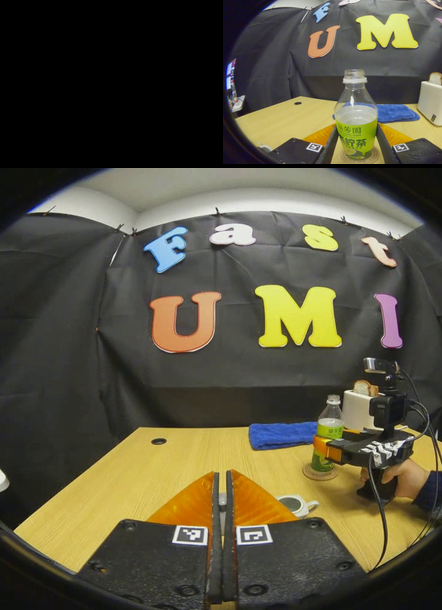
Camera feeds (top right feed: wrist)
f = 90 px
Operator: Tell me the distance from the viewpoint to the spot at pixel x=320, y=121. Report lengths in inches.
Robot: around 13.0 inches
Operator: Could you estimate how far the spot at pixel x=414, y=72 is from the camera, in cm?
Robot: around 30.4 centimeters
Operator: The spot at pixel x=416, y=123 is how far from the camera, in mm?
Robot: around 186 millimeters
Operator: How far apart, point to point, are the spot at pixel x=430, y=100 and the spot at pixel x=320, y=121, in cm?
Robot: around 45.6 centimeters
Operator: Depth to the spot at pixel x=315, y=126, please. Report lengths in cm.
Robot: around 29.0 centimeters
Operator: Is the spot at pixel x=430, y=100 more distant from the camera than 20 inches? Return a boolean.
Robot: false
